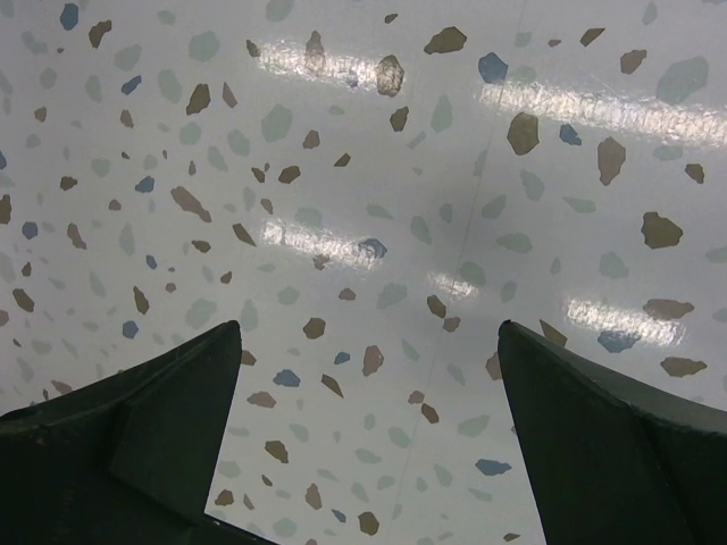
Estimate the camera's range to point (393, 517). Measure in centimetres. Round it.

Roughly 29 cm.

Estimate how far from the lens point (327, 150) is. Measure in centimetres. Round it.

24 cm from the camera.

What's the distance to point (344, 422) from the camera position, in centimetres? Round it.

The depth is 28 cm.

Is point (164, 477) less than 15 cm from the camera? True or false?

True.

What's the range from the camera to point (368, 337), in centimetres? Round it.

Around 26 cm.

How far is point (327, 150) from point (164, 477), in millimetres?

My estimate is 183 mm.

